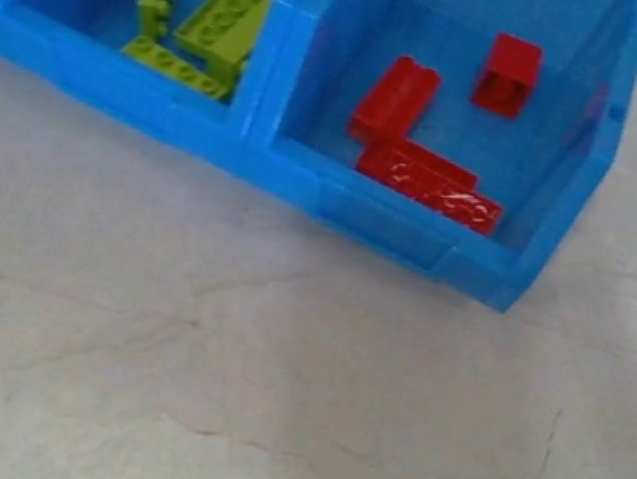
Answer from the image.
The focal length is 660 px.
The camera is separated from pixel (31, 349) by twelve inches.
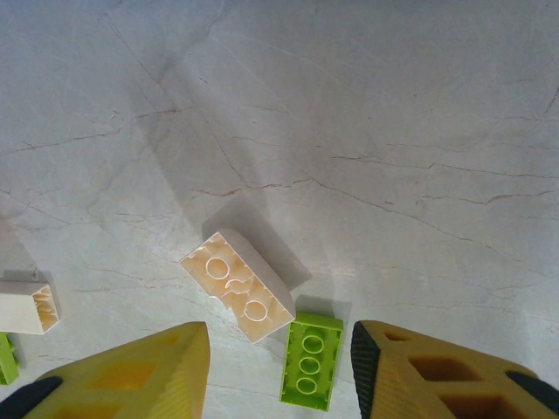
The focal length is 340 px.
The camera is separated from pixel (343, 404) by nine inches.
